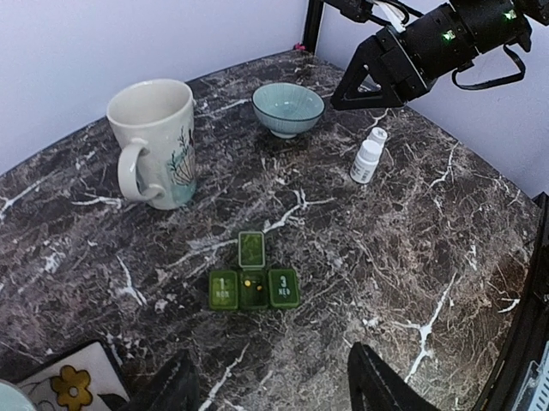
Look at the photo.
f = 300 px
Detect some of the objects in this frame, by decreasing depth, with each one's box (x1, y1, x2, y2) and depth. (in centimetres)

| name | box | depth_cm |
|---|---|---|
| light blue bowl | [252, 83, 325, 139] | 46.9 |
| small white bottle | [367, 127, 388, 147] | 39.1 |
| small white bottle | [350, 140, 383, 184] | 38.1 |
| white mug | [107, 79, 196, 210] | 31.5 |
| green square tile | [238, 231, 265, 271] | 30.4 |
| green square tile | [239, 271, 268, 310] | 28.5 |
| green square tile | [268, 269, 300, 308] | 28.1 |
| green square tile | [209, 271, 238, 310] | 27.8 |

